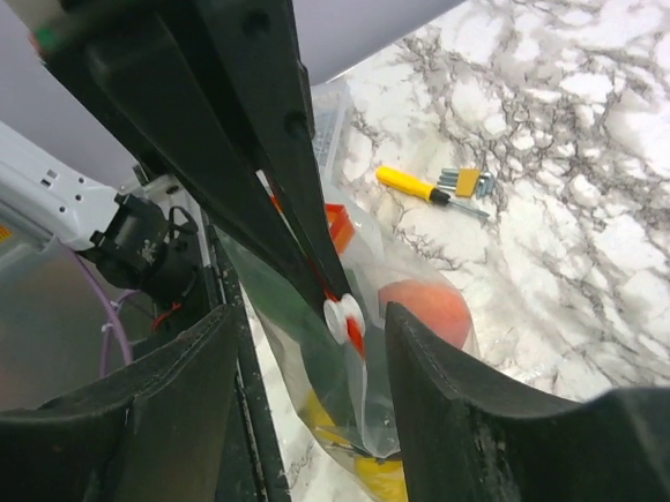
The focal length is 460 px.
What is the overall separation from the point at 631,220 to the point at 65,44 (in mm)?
442

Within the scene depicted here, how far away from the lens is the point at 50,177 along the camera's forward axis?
1.336 feet

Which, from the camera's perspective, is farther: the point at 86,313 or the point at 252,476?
the point at 86,313

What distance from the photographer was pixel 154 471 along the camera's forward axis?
72 mm

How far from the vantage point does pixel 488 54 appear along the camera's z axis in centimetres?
58.9

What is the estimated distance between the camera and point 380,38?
725mm

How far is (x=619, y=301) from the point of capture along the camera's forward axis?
0.371 m

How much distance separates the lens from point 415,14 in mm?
716

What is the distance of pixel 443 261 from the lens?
45.4cm

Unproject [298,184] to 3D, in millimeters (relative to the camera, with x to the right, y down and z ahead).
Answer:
(-12, -22, 147)

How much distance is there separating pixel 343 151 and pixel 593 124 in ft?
0.939

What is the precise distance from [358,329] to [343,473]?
277mm

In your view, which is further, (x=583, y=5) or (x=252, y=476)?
(x=583, y=5)

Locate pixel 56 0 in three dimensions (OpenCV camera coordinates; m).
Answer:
(-0.067, -0.060, 0.107)

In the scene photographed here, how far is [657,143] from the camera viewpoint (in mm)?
433

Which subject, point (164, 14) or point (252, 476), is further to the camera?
point (252, 476)

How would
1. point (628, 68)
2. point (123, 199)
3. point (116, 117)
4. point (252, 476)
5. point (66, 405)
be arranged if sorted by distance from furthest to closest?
1. point (628, 68)
2. point (123, 199)
3. point (252, 476)
4. point (116, 117)
5. point (66, 405)

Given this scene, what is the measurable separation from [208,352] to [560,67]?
56.9 centimetres

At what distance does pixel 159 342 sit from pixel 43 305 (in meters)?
0.263

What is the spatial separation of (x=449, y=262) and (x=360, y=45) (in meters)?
0.443

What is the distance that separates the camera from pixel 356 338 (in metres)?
0.158

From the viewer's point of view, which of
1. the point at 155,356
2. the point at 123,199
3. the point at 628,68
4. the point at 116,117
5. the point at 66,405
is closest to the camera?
the point at 66,405

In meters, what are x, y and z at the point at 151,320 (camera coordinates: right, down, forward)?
(-0.231, 0.087, 0.567)
